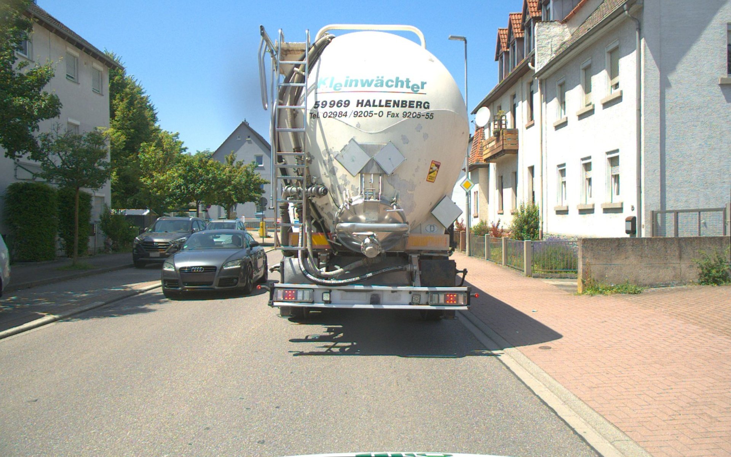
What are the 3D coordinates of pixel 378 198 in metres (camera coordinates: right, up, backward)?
(0.08, 0.28, -6.83)

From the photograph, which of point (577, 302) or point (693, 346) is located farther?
point (577, 302)

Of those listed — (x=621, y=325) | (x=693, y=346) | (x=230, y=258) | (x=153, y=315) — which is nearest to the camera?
(x=693, y=346)

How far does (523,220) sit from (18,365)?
20455 millimetres

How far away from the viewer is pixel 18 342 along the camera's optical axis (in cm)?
829

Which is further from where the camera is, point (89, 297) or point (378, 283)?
point (89, 297)

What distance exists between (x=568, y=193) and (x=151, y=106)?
41.7 metres

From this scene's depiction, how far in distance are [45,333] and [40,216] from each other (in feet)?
41.2

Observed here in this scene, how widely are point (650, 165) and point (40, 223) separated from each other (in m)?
18.4

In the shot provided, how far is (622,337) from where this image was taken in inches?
302

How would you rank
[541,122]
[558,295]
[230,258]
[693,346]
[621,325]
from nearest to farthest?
[693,346]
[621,325]
[558,295]
[230,258]
[541,122]

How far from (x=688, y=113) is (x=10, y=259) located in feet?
50.7

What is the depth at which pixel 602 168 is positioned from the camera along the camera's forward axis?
60.6ft

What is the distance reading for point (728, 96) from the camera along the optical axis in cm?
1564

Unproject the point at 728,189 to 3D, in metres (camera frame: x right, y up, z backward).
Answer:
(9.10, 0.86, -15.66)

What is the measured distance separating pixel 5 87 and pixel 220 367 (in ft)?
30.3

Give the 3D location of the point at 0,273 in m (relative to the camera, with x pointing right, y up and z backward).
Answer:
(-5.76, -0.72, -9.55)

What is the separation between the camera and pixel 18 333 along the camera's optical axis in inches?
354

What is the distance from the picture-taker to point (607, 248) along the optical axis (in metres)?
12.0

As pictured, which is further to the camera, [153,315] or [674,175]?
[674,175]

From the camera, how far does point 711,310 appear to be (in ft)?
29.8

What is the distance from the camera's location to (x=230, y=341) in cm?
787

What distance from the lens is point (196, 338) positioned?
319 inches
